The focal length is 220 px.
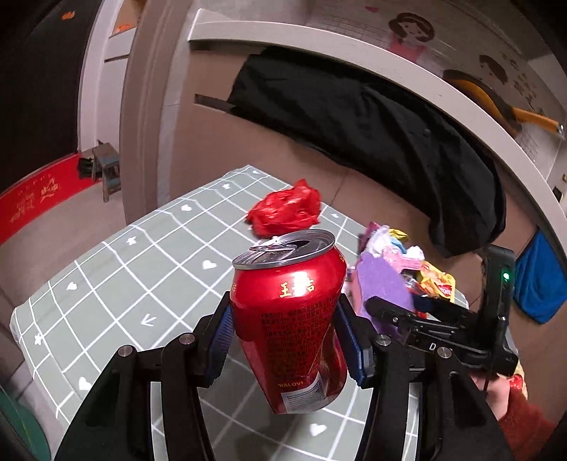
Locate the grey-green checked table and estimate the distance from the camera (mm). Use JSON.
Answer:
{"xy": [117, 284], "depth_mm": 177}

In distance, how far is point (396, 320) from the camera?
0.168 metres

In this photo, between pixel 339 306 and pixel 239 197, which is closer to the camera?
pixel 339 306

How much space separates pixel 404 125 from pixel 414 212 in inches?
6.61

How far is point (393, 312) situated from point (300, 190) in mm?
183

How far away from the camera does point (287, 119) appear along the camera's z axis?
37.8 cm

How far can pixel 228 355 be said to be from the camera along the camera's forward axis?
0.566ft

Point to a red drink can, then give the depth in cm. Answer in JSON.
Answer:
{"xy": [289, 326], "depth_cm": 8.0}

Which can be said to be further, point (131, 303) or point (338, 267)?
point (131, 303)

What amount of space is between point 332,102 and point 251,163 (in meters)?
0.234

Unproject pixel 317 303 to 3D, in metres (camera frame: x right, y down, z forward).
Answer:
(0.013, 0.025, 0.081)

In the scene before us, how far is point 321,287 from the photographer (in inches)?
3.25

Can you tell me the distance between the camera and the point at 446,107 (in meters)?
0.233

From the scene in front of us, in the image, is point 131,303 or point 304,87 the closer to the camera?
point 131,303

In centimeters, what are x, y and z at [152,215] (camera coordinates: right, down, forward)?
(-18.4, -3.3, 26.5)

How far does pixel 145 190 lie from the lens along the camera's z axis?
55.1cm

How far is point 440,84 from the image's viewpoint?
0.216 m

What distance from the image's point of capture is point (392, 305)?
186 millimetres

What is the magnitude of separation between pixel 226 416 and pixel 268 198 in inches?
10.08
